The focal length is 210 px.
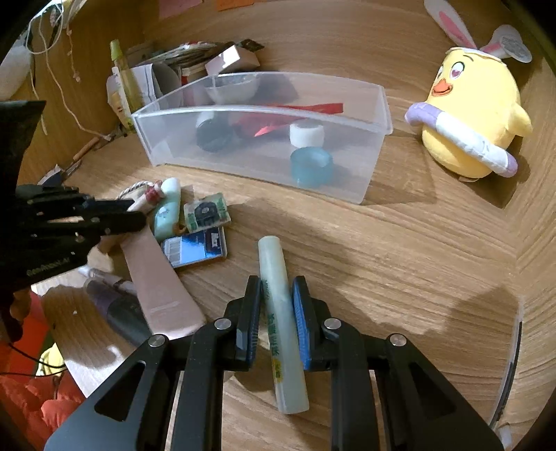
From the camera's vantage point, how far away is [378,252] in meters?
0.141

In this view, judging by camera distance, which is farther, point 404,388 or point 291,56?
point 291,56

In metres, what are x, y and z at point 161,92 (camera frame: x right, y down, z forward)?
(-0.195, -0.239, 0.276)

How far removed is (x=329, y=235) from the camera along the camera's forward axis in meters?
0.155

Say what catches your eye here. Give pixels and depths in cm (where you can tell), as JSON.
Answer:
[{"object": "yellow plush chick", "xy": [472, 114]}, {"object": "pale green tube", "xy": [274, 274], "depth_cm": 11.7}, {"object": "clear plastic bin", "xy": [243, 166]}]

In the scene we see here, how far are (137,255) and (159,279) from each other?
3.3 cm

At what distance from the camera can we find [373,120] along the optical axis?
0.233 m

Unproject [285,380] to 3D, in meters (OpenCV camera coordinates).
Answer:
(0.005, 0.069, 0.082)

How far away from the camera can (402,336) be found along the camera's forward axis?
0.212ft

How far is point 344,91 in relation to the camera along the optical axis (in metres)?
0.221

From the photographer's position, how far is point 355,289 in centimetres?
12.6

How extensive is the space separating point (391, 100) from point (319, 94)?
14.5cm

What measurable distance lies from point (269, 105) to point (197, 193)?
0.183 metres

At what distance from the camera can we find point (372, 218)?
0.162m

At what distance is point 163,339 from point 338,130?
0.150 m

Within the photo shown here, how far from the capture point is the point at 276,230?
16.0cm

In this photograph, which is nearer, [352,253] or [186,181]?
[352,253]

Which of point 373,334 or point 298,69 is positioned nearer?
point 373,334
